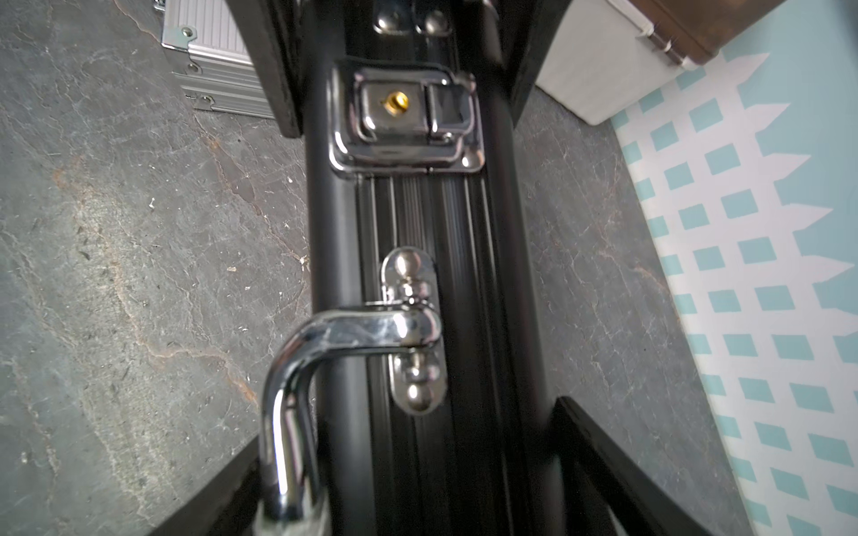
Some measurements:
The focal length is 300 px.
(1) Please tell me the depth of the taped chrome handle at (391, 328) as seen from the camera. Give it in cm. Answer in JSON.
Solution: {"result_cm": 6.5}
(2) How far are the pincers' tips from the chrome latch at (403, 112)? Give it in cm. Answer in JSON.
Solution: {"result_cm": 8.8}
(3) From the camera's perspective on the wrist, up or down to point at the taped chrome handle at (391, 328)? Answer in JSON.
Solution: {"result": "up"}
